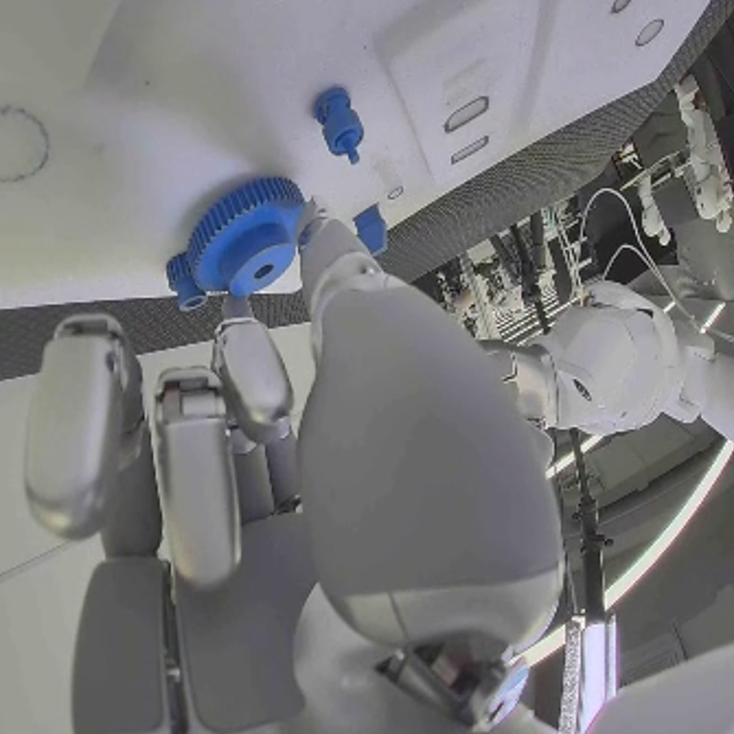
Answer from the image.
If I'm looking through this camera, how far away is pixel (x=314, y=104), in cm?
Maybe 8.6 cm.
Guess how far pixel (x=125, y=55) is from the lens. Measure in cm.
Approximately 3.7 cm.
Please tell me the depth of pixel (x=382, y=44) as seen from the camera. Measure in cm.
Somewhere near 7.2 cm.
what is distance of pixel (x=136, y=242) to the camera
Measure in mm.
98 mm or so.
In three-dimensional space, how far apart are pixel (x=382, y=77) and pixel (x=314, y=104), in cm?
roughly 2.6 cm
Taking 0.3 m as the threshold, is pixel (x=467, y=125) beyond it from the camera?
No.
